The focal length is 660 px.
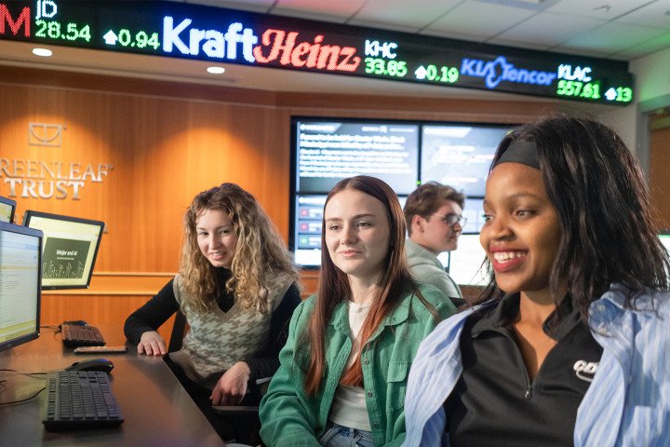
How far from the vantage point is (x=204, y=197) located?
2797 mm

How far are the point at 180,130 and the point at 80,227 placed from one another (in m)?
2.17

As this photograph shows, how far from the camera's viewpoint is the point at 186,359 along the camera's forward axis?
9.09 ft

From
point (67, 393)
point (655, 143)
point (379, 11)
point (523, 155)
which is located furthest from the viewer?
point (655, 143)

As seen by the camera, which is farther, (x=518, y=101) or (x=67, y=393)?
(x=518, y=101)

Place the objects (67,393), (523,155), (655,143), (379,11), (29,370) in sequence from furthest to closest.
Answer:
(655,143)
(379,11)
(29,370)
(67,393)
(523,155)

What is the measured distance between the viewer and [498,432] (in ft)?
3.90

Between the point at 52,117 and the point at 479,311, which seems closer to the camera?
the point at 479,311

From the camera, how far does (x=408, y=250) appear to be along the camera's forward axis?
3.37 meters

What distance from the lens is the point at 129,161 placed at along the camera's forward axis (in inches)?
205

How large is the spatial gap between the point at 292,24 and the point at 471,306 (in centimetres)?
321

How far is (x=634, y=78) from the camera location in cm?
529

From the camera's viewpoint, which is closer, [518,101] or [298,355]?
[298,355]

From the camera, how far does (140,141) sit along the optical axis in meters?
5.21

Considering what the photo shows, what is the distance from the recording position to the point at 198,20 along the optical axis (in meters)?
3.88

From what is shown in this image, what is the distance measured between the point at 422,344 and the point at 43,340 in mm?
2035

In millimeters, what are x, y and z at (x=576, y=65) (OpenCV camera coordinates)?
(1821, -1189, 4996)

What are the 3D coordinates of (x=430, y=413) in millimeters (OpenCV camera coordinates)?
(186, 371, 1292)

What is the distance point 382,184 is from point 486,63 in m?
2.95

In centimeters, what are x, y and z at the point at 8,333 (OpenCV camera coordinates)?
(-95, 32, 193)

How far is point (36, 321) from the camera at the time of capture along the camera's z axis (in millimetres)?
2191

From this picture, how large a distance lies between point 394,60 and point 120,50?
173 centimetres

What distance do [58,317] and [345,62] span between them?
2.87 metres
